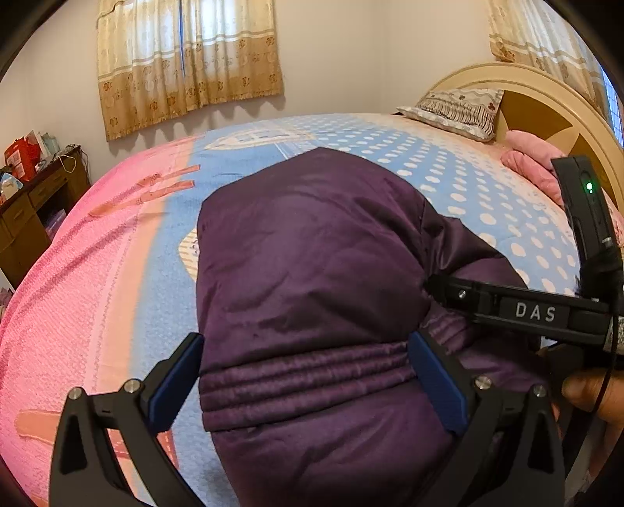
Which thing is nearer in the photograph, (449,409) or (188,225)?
(449,409)

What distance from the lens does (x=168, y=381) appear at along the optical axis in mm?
71

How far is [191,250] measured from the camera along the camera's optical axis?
0.944 feet

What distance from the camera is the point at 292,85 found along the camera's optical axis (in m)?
1.430

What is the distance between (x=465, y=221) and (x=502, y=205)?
0.174 meters

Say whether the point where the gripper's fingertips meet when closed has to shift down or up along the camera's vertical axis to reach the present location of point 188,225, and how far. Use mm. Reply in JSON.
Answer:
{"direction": "up", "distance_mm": 97}

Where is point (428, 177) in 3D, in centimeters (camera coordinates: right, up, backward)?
(26.1, 18.8, -43.4)

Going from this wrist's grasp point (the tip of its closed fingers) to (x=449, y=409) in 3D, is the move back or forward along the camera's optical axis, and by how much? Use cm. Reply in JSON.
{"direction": "back", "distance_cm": 6.9}

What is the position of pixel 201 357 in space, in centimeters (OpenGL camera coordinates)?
(-5.1, -4.5, -10.3)

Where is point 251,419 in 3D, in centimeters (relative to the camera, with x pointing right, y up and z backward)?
(-2.4, -6.8, -8.8)

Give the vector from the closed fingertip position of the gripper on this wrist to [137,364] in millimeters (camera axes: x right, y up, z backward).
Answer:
(-156, -57, -38)

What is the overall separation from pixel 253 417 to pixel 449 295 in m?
0.153

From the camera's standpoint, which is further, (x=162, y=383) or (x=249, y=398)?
(x=249, y=398)

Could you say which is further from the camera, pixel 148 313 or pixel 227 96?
pixel 227 96

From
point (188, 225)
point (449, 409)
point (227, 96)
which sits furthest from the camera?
point (227, 96)

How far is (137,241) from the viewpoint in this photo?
0.317 meters

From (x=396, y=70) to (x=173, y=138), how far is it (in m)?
1.788

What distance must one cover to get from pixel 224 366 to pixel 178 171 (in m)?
0.607

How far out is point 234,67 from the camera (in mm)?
1183

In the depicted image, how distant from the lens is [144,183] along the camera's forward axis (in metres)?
0.502

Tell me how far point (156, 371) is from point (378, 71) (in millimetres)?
2279

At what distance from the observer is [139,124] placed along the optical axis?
1.173 meters

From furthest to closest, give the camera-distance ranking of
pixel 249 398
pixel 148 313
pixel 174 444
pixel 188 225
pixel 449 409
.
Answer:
1. pixel 188 225
2. pixel 148 313
3. pixel 174 444
4. pixel 249 398
5. pixel 449 409

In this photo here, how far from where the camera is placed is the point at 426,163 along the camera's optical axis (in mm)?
502

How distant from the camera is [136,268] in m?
0.270

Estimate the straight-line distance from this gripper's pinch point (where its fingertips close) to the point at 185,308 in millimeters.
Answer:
148

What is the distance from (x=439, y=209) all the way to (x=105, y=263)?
21.62 inches
